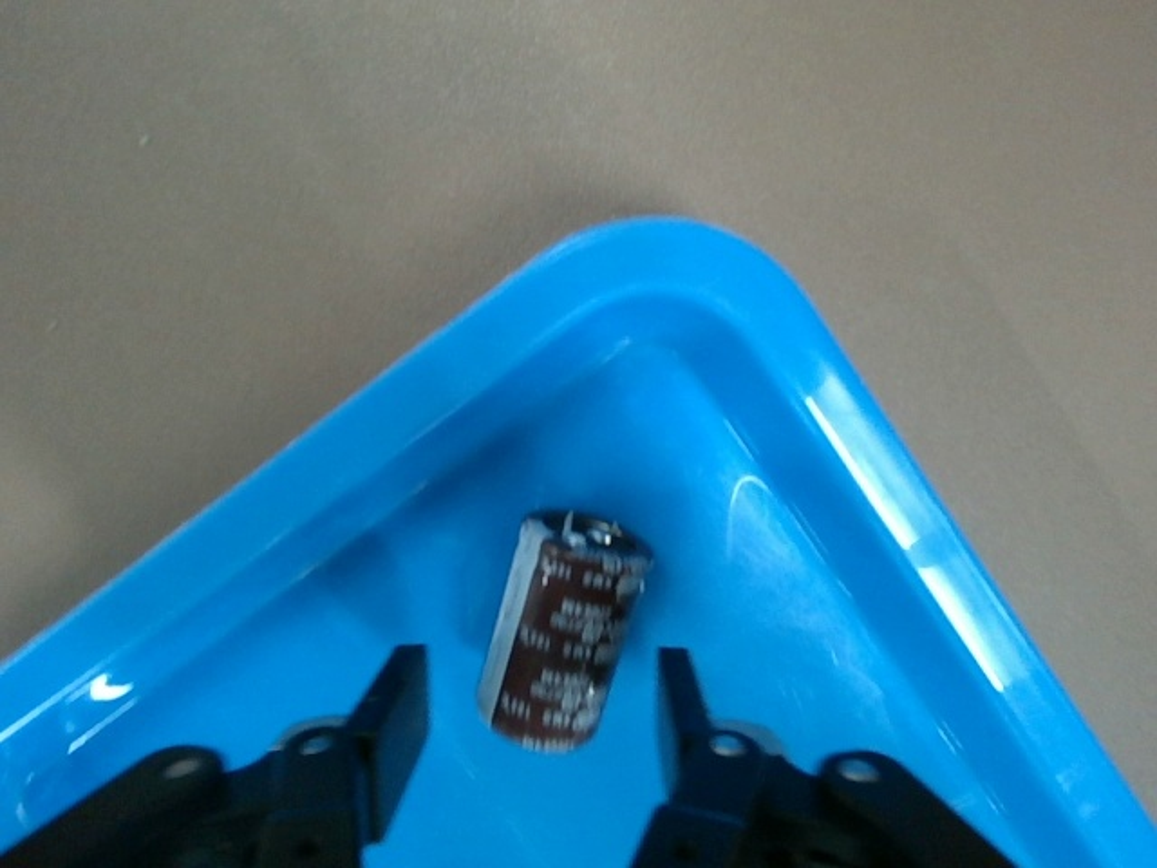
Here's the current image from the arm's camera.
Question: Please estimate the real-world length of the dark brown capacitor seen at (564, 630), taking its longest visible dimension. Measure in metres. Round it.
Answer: 0.05m

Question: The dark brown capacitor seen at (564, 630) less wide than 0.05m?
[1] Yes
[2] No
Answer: [1]

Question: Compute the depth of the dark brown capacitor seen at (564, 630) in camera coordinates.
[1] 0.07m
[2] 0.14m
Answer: [2]

